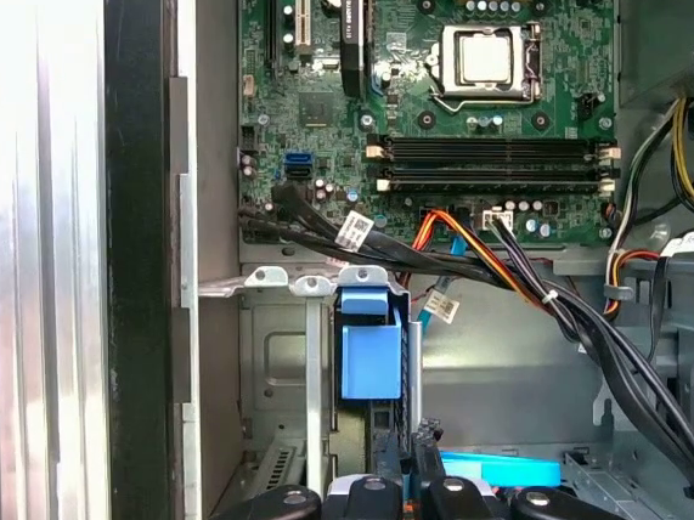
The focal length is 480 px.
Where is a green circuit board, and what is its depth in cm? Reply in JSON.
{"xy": [295, 108], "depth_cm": 30.9}
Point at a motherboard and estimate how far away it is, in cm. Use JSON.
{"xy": [408, 90], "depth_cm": 31.1}
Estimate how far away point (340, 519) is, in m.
0.102
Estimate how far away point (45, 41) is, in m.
0.319
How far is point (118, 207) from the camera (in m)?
0.150
